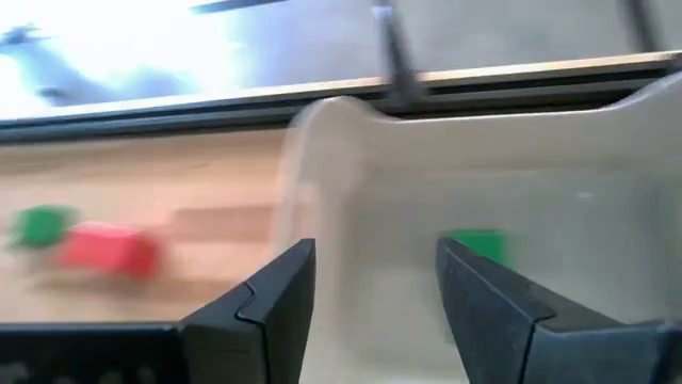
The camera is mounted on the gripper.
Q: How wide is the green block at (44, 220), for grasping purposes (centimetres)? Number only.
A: 4.3
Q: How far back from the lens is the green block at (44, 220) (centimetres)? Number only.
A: 29.6
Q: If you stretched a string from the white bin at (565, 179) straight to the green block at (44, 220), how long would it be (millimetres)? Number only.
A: 408
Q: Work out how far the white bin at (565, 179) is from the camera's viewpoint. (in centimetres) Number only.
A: 21.3
